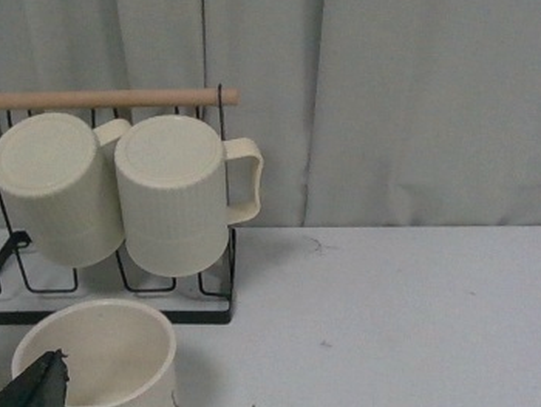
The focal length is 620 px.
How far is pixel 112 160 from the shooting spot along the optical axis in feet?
1.451

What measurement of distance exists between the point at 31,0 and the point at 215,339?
307mm

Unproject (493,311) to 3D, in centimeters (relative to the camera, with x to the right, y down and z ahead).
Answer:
(18.6, 9.1, 52.0)

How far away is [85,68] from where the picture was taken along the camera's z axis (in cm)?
53.1

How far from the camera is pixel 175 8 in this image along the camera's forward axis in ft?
1.616

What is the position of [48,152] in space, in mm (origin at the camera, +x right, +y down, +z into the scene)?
(-154, -35, 420)

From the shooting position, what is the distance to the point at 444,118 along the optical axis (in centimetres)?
55.5

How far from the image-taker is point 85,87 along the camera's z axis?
21.18 inches

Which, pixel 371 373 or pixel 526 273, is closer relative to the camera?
pixel 371 373

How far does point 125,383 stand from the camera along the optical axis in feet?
1.378

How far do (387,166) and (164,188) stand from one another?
258 mm

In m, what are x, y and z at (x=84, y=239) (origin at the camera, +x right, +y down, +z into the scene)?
(-0.138, 0.026, 0.449)

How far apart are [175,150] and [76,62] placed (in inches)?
6.65

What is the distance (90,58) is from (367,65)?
23.6cm

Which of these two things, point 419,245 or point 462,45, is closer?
point 462,45

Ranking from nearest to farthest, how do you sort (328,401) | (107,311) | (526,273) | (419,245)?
1. (107,311)
2. (328,401)
3. (526,273)
4. (419,245)

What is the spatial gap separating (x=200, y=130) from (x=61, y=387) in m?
0.346

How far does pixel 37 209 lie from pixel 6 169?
3.4 centimetres

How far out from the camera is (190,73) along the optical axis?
52.2 centimetres

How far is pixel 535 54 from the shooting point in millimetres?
524

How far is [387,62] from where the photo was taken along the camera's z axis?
519mm

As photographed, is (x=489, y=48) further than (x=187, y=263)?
Yes

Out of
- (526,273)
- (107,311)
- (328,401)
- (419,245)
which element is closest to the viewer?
(107,311)
